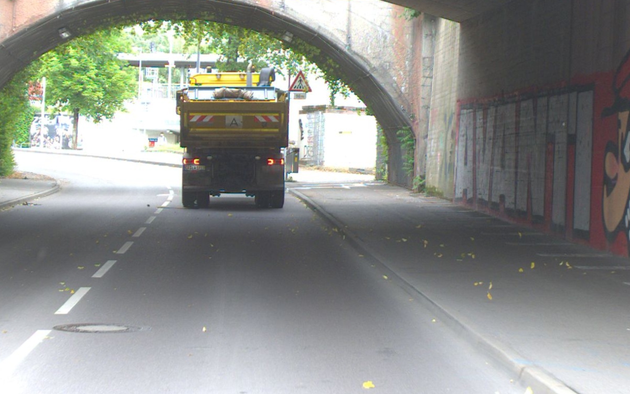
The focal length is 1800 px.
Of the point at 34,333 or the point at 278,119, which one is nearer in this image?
the point at 34,333

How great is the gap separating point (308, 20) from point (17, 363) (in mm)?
39116

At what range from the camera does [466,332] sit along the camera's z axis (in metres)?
15.7

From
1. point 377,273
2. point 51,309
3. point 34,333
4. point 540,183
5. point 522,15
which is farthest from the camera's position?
point 522,15

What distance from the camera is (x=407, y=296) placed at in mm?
19698

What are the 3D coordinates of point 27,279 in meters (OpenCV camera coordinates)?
(-3.32, 0.95, 20.68)

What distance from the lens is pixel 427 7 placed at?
138 ft

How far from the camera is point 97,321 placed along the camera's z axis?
16.1m

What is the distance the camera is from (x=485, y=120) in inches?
1614

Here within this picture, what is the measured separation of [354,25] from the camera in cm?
5137

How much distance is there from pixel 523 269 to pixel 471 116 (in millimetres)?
22800

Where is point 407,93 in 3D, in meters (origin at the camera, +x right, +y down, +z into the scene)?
(2.64, -2.94, 51.43)

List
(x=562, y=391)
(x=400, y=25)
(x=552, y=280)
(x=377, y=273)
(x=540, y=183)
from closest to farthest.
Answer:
(x=562, y=391) → (x=552, y=280) → (x=377, y=273) → (x=540, y=183) → (x=400, y=25)

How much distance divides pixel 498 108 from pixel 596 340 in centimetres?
2484

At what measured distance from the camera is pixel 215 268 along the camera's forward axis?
76.3ft

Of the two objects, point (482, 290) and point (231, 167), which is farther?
point (231, 167)

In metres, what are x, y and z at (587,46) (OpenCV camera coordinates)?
(4.35, -2.39, 28.91)

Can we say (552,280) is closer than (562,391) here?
No

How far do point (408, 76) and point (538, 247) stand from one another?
23861 millimetres

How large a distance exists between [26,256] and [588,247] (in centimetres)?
877

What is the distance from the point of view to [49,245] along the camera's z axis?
89.0 ft

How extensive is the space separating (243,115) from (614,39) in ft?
52.9

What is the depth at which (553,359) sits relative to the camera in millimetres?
12841
